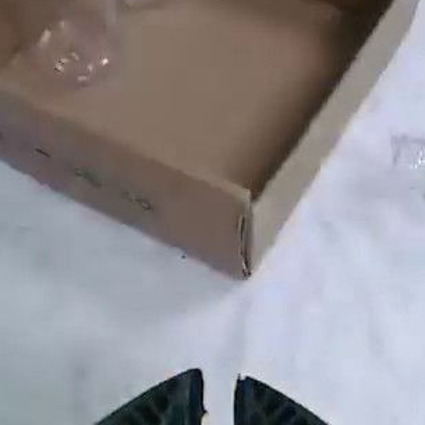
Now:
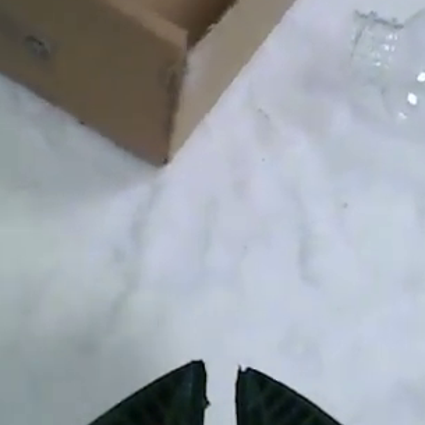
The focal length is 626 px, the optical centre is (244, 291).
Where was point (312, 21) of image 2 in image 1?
[361, 141]
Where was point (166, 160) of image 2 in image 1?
[249, 273]
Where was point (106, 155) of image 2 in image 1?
[204, 275]
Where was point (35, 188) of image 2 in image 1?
[152, 309]
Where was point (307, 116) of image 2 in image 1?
[364, 220]
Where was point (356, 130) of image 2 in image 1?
[407, 225]
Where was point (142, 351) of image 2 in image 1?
out of view
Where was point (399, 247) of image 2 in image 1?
out of view
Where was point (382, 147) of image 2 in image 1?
out of view
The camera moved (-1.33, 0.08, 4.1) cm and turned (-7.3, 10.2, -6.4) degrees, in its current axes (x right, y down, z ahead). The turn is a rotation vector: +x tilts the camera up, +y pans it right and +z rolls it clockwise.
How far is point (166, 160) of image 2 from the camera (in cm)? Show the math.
Same point in image 1: (249, 273)
Lens distortion: small
Without the rotation = (249, 273) rotated by (7.3, -10.2, 6.4) degrees = (143, 186)
Parallax in y = 186 - 160 = 26 px
Pixels from centre = 186 - 291 = -105 px
Depth = (focal length * move down - pixels from centre * move ahead) / parallax = (626 * 0.08 - (-105) * 4.1) / 26 = (50.08 - (-430.5)) / 26 = 480.58 / 26 = 18.5 cm
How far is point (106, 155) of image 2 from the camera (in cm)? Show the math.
Same point in image 1: (204, 275)
Lens distortion: small
Without the rotation = (204, 275) rotated by (7.3, -10.2, 6.4) degrees = (95, 182)
Parallax in y = 182 - 155 = 27 px
Pixels from centre = 182 - 291 = -109 px
Depth = (focal length * move down - pixels from centre * move ahead) / parallax = (626 * 0.08 - (-109) * 4.1) / 27 = (50.08 - (-446.9)) / 27 = 496.98 / 27 = 18.4 cm
